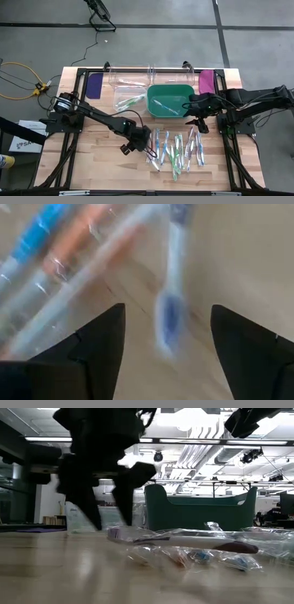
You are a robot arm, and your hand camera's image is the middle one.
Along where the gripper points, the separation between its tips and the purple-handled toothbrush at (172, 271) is 0.040 m.
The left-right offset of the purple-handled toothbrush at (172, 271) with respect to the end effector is 0.005 m right.
